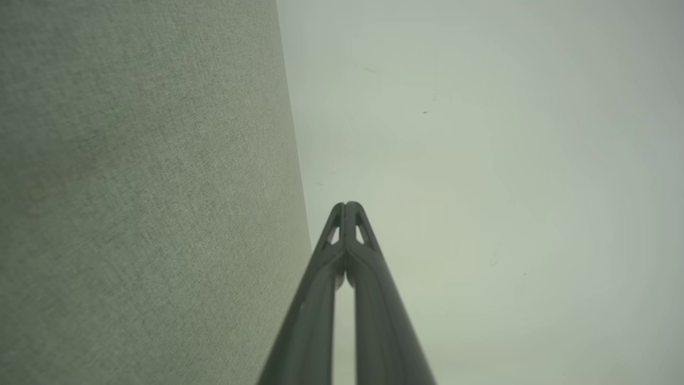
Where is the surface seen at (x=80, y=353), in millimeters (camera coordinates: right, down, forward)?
(-127, 72, 117)

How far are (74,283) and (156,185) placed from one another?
6.6 cm

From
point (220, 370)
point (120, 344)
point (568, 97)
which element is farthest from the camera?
point (568, 97)

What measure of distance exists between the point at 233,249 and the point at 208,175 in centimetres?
7.8

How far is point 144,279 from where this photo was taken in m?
0.150

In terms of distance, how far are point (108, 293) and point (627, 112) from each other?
72.2cm

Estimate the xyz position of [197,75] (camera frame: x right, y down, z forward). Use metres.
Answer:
(-0.114, -0.101, 0.199)

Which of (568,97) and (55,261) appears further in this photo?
(568,97)

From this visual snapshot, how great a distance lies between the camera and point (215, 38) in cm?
22.4

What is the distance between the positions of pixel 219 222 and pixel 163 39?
0.457ft

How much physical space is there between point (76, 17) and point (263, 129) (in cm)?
22.6

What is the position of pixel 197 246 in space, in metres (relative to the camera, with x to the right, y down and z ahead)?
(-0.112, 0.032, 0.196)

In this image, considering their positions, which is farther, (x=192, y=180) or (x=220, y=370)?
(x=220, y=370)

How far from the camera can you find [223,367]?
232mm

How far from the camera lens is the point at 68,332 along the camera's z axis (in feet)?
0.367

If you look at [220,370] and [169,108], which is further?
[220,370]

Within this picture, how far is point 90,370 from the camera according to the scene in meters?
0.120

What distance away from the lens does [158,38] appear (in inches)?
6.25

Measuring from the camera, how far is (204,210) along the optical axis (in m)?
0.207

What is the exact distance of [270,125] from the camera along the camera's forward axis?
1.172ft

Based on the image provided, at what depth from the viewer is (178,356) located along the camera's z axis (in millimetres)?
177

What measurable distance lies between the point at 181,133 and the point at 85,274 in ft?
0.341

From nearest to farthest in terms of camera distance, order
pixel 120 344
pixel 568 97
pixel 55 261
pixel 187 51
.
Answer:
pixel 55 261, pixel 120 344, pixel 187 51, pixel 568 97
